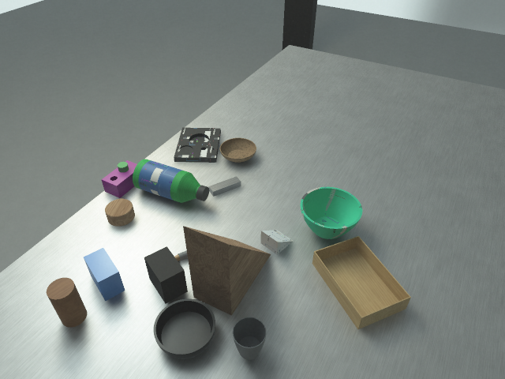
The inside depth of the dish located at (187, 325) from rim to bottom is 2.3 centimeters.
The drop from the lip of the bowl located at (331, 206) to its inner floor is 5.3 centimeters.
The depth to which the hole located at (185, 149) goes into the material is 0.3 centimeters.
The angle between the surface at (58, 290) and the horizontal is 0°.
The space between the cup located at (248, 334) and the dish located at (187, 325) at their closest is 3.2 centimeters.
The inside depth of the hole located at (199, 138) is 1.0 centimeters.
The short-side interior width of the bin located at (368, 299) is 8.9 centimeters.
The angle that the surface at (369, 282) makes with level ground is 0°.
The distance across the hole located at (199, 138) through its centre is 4.9 centimeters.
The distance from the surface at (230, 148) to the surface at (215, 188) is 15.6 centimeters.
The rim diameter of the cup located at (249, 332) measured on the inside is 4.5 centimeters.
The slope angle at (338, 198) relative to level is 69°.
